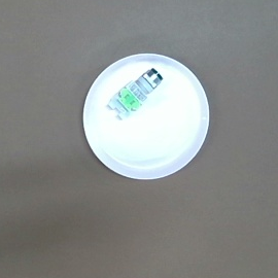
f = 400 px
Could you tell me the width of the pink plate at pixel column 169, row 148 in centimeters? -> 18.6 centimeters
